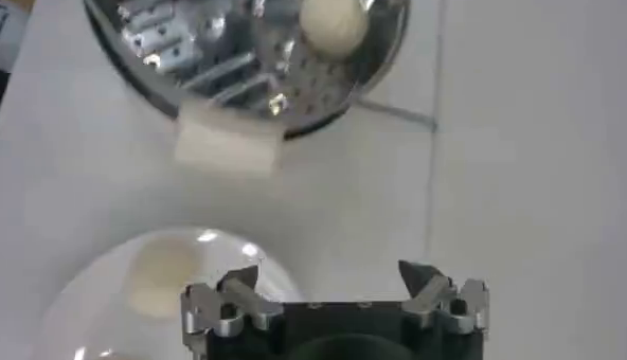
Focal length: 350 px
[request] Please identify which of the white side handle at pixel (229, 148) and pixel (537, 203) is nearest the camera. Answer in a sentence.
[reply] In this photo, of the white side handle at pixel (229, 148) and pixel (537, 203), the one closer to the camera is the white side handle at pixel (229, 148).
[request] How far away from the viewer does pixel (458, 254) sit? (Unit: cm) Tell me briefly.
[reply] The distance from the camera to pixel (458, 254) is 57.4 centimeters.
[request] Work out how far pixel (552, 288) is from the camera's viewpoint. (Unit: cm) Tell me briefly.
[reply] In camera coordinates, pixel (552, 288) has a depth of 63.2 centimeters.
[request] depth from camera for pixel (319, 280)
(Unit: cm) Tell me briefly.
[reply] Pixel (319, 280) is at a depth of 48.9 centimeters.
